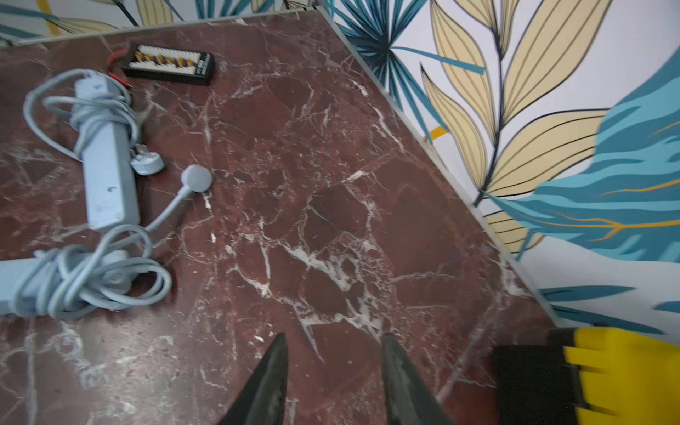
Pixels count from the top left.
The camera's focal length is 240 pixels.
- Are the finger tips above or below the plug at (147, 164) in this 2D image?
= below
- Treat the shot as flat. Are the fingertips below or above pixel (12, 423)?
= above
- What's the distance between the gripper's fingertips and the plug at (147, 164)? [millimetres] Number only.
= 382
